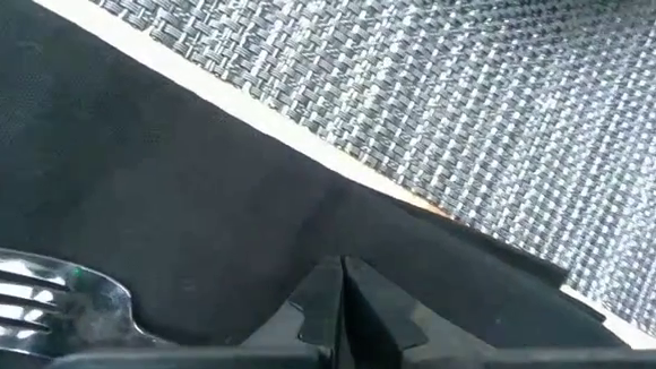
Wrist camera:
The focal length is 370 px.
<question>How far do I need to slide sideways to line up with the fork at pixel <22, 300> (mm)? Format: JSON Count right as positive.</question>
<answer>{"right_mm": -95}</answer>
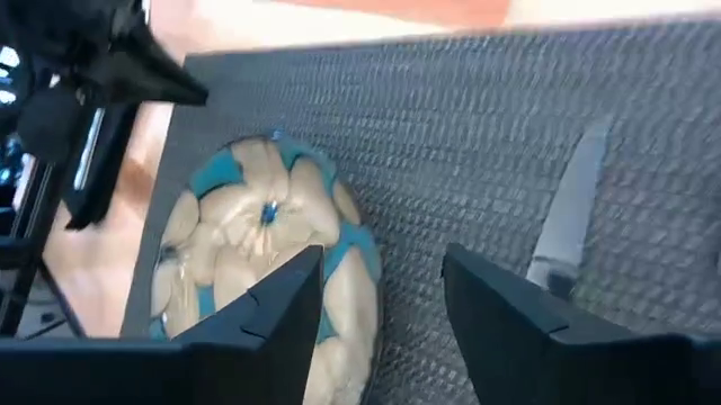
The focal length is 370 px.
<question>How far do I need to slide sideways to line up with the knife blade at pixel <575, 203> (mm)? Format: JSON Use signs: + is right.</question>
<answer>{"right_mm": 88}</answer>
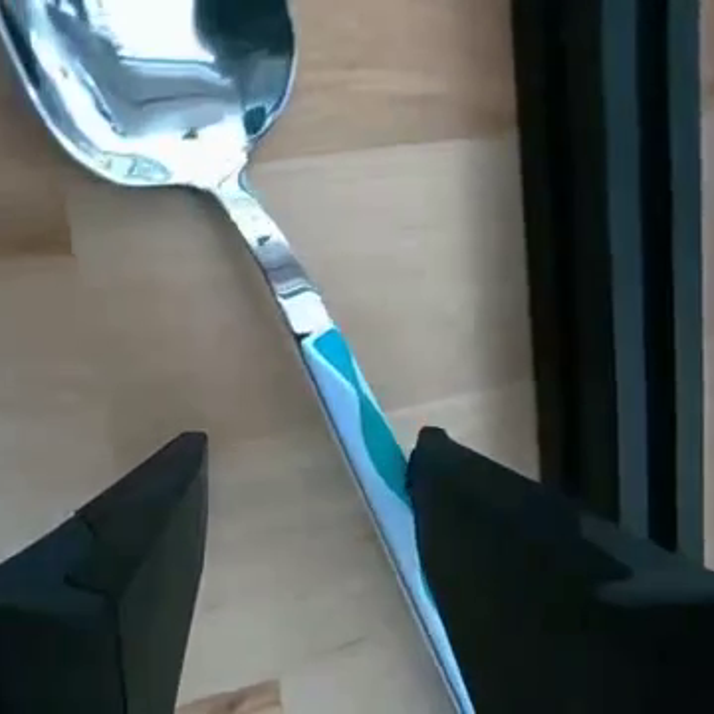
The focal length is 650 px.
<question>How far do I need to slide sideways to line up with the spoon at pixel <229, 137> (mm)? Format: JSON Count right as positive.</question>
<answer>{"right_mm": -16}</answer>
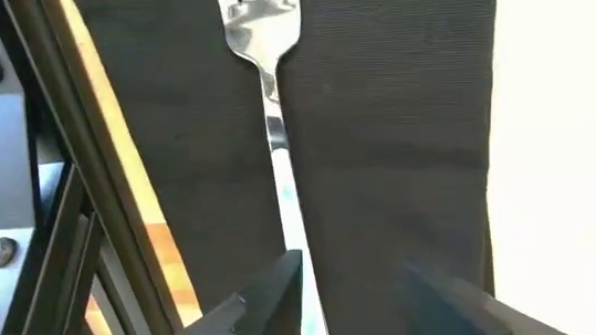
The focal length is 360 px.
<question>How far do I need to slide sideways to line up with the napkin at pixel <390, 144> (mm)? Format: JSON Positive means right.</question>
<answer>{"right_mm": 17}</answer>
